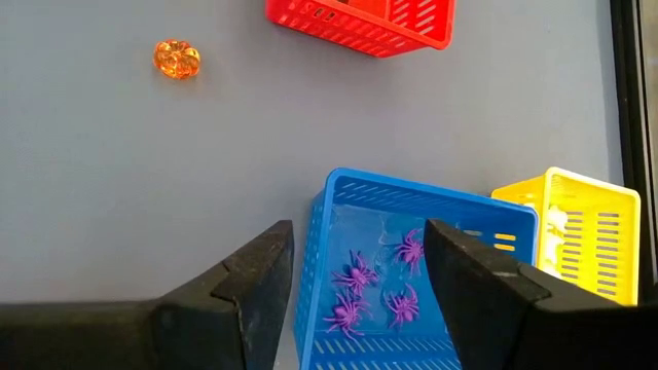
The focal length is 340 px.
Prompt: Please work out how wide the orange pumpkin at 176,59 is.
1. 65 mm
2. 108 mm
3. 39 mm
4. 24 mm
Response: 4

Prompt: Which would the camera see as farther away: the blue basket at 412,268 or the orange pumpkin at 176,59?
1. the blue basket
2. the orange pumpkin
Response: 1

